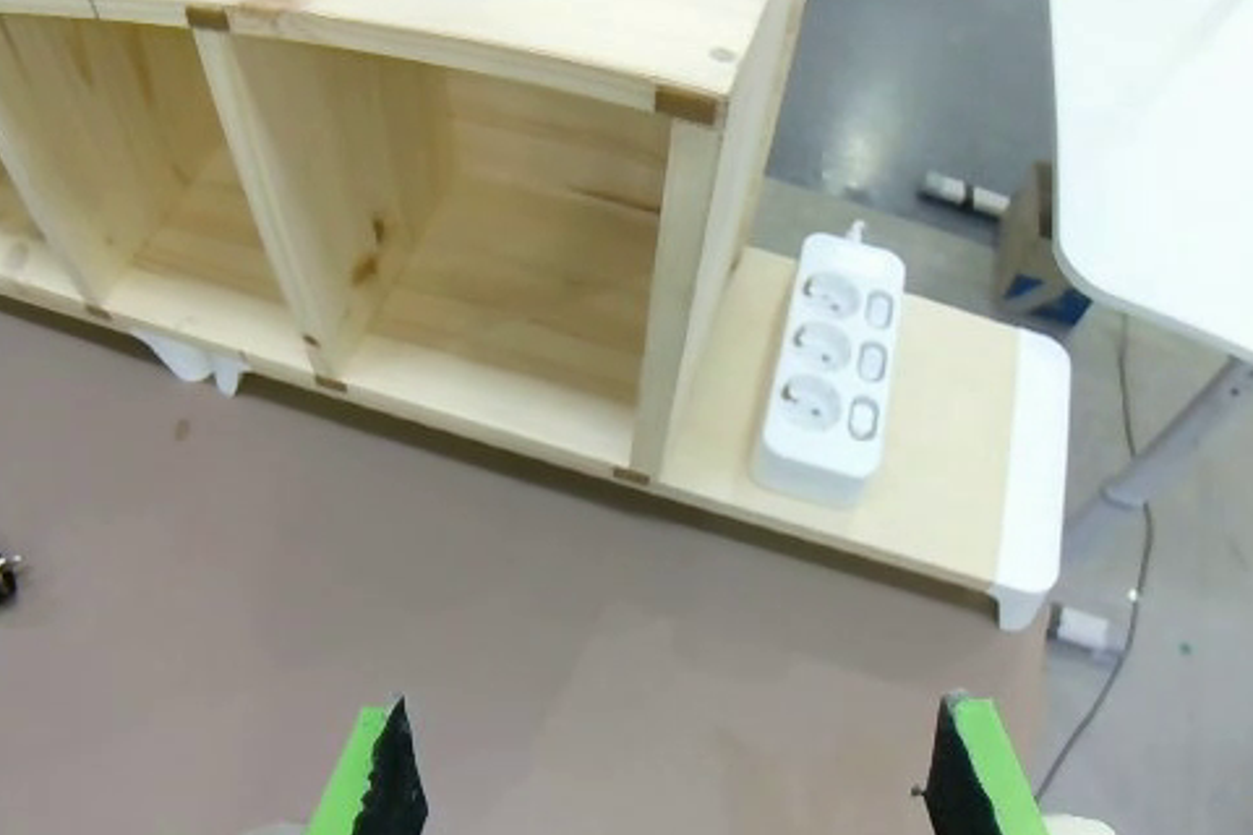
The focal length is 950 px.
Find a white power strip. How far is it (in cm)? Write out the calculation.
Pixel: (820, 447)
Endpoints: (778, 348), (891, 373)
Size in pixels = √((891 - 778)² + (373 - 348)²) = 116 px
Physical size ≈ 6.9 cm
Depth = focal length × physical size / size in pixels = 950 × 6.9 / 116 = 56.5 cm
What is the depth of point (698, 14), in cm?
30.9
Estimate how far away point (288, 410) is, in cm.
60.3
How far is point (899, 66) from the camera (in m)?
2.223
